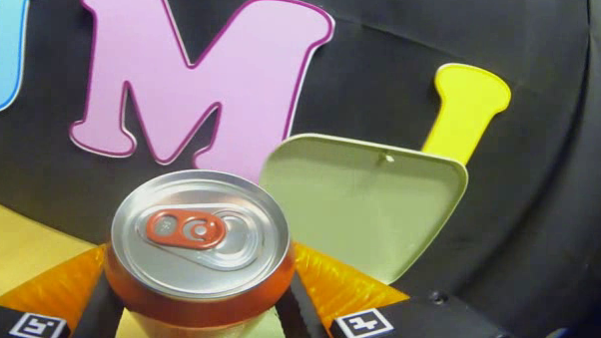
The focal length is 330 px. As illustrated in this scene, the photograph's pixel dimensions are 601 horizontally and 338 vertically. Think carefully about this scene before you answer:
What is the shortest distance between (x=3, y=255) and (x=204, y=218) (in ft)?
2.304

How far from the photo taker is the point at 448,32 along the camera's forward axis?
15.29 inches

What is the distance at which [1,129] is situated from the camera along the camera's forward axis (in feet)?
1.265

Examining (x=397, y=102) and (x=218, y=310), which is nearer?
(x=218, y=310)

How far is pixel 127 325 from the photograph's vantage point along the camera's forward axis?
46.2 cm

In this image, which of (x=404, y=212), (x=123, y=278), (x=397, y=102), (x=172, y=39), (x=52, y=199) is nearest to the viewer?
(x=123, y=278)

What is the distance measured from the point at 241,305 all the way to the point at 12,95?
21.24 inches

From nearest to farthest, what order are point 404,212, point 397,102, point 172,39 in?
1. point 404,212
2. point 172,39
3. point 397,102

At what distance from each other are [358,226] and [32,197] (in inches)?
25.98

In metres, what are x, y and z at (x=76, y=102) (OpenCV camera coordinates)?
(-0.329, -0.104, 0.379)

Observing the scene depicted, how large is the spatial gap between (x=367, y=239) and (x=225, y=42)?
30.6cm

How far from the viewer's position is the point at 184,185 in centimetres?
10.1

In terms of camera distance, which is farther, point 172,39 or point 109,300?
point 172,39

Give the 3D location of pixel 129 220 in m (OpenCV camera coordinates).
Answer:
(-0.052, 0.021, 0.089)

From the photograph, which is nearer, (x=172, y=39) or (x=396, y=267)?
(x=396, y=267)

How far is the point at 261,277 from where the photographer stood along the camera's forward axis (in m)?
0.093

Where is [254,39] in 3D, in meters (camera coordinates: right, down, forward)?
(-0.051, -0.181, 0.364)

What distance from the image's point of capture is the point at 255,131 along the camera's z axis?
1.402 ft

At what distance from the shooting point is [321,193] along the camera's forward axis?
26.1 cm

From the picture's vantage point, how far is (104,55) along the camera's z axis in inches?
13.61

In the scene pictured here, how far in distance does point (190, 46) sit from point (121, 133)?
0.182 metres

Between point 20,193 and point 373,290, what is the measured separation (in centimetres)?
74.9

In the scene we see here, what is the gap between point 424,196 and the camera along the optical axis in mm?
269
